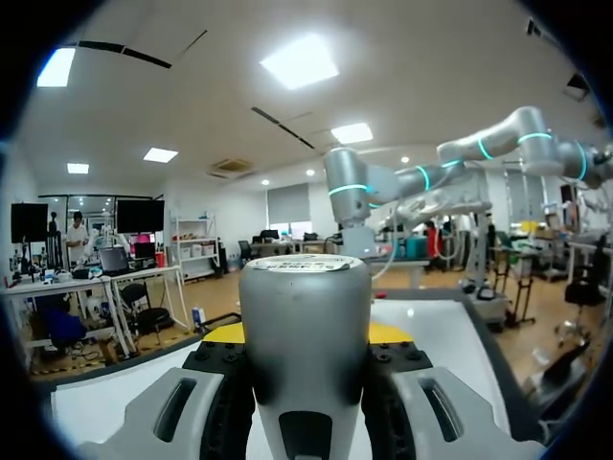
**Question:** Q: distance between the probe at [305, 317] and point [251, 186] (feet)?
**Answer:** About 18.6 ft

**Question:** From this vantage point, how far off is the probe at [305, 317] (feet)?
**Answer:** About 0.2 ft

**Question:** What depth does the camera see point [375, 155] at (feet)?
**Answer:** About 12.7 ft

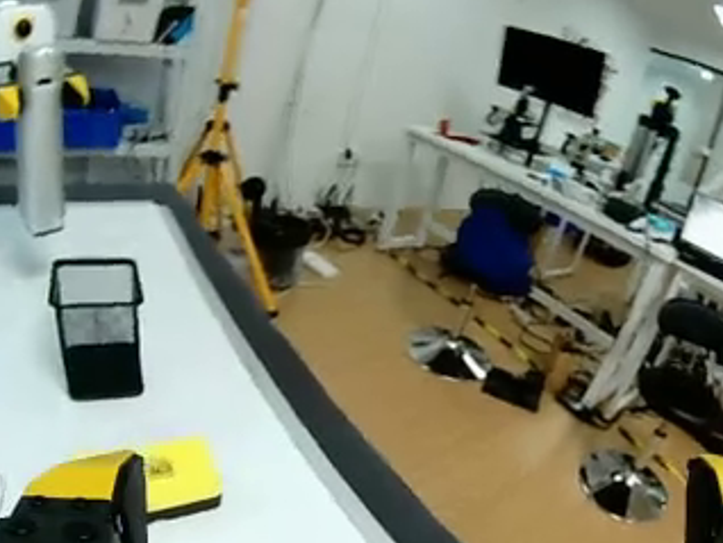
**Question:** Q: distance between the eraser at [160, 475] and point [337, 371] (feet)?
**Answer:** About 4.9 ft

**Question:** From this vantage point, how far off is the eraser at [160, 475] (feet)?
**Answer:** About 0.9 ft

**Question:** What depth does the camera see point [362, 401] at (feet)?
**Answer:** About 5.3 ft

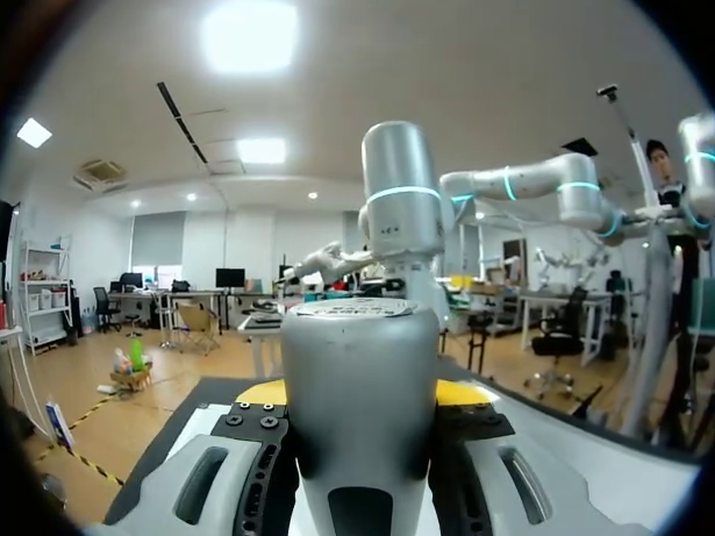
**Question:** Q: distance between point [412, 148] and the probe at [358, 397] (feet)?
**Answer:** About 1.0 ft

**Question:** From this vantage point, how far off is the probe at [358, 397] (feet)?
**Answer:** About 0.2 ft

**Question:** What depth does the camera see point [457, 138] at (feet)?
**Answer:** About 8.2 ft

